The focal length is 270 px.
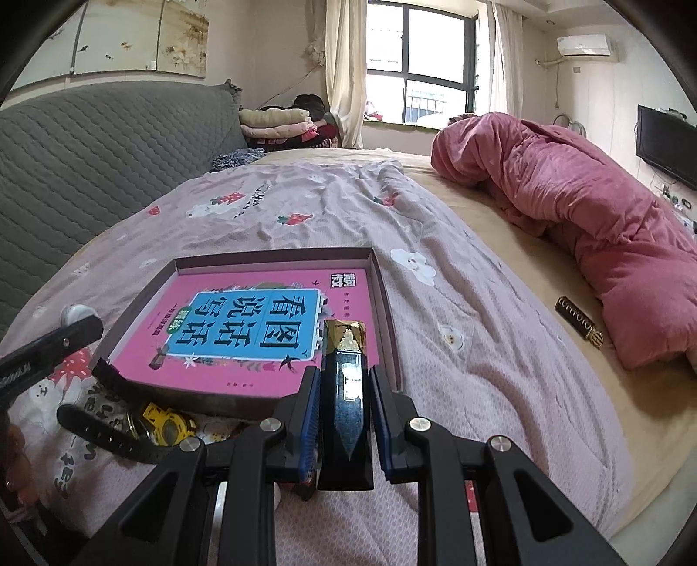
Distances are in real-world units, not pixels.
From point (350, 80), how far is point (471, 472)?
2.857 m

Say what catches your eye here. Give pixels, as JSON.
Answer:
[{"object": "black strap", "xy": [107, 435]}, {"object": "pink duvet", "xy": [588, 209]}]

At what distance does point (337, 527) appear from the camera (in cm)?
12.8

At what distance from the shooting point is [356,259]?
35.7cm

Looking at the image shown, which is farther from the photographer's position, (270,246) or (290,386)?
(270,246)

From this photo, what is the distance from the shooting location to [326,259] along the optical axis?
0.357 m

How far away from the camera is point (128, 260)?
396 millimetres

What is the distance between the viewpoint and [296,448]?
71mm

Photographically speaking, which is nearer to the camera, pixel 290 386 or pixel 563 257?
pixel 290 386

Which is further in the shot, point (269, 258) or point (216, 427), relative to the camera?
point (269, 258)

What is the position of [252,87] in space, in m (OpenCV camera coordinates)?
(-0.937, -2.186, 1.892)

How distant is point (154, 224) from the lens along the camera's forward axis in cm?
53.1

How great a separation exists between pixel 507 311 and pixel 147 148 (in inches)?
48.50

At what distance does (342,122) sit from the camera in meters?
2.109

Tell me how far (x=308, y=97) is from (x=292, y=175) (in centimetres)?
215.0

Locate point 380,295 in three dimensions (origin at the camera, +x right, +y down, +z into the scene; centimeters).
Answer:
(3.7, -1.0, 28.2)

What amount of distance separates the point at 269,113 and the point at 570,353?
2.073m

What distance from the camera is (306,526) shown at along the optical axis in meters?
0.128
